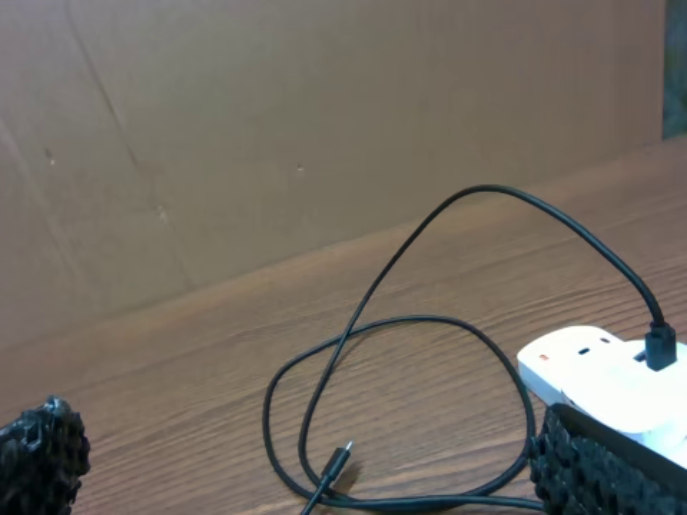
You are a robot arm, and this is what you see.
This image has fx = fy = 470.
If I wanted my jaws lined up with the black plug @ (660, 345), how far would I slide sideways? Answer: 17.4 centimeters to the right.
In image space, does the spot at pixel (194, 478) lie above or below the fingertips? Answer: Below.
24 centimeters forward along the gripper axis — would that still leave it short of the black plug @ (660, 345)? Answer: Nope.
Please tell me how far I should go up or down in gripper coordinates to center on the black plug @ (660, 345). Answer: 6.7 centimeters down.
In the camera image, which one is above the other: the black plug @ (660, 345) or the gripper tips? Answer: The black plug @ (660, 345).
